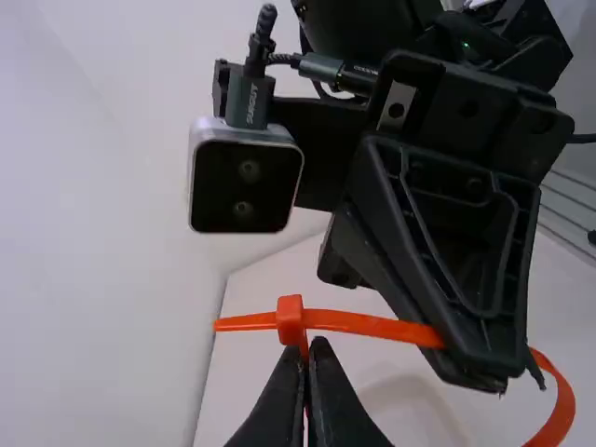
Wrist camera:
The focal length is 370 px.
3D distance between the spot at pixel (481, 411) and the spot at pixel (22, 413): 52.0 cm.
distance from camera to the spot at pixel (481, 411): 42.7 cm.
the spot at pixel (406, 160) depth from viewpoint: 12.0 cm.
range to the spot at pixel (264, 410): 6.1 cm.
est. distance the spot at pixel (492, 173) to the spot at pixel (6, 231): 58.6 cm.
the spot at pixel (22, 413) z distance from camera: 39.6 cm.
the spot at pixel (6, 231) camera distance: 48.1 cm.
distance camera to the spot at pixel (492, 173): 12.5 cm.
